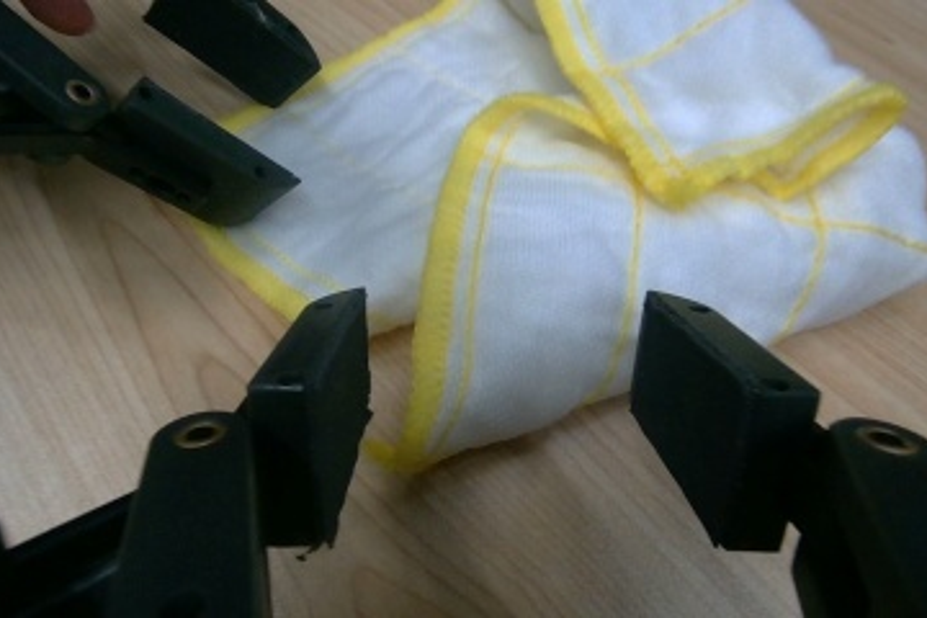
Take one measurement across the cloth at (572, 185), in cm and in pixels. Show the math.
Actual size ≈ 15.6 cm
Endpoints: (264, 296), (865, 80)
Size in pixels = sqrt((865 - 264)^2 + (296 - 80)^2) = 639 px
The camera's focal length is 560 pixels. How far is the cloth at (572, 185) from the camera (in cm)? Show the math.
Depth = focal length * actual size / size in pixels = 560 * 15.6 / 639 = 13.7 cm
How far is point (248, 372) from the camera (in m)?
0.129
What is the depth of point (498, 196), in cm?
12.8
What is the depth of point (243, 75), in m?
0.158
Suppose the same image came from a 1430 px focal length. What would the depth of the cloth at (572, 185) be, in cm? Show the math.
Depth = focal length * actual size / size in pixels = 1430 * 15.6 / 639 = 34.9 cm
